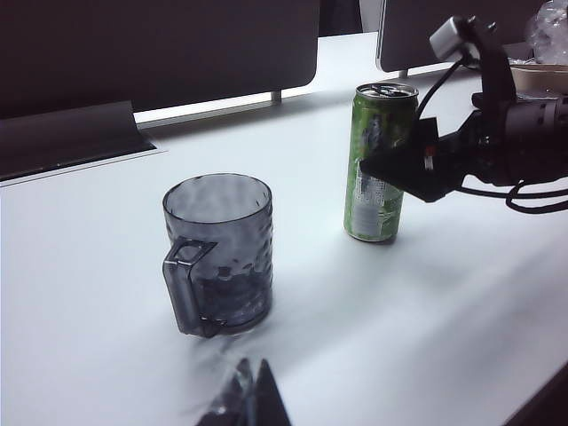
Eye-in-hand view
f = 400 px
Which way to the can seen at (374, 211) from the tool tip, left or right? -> right
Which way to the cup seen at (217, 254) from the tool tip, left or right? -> left
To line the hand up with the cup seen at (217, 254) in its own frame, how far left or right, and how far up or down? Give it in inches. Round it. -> 2 in left, then 3 in down
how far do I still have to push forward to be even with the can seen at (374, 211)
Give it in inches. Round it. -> around 11 in
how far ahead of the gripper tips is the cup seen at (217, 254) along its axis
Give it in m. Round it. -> around 0.15 m
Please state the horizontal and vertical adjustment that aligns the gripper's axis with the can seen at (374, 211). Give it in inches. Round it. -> 3 in right, then 4 in down
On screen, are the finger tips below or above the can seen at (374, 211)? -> below
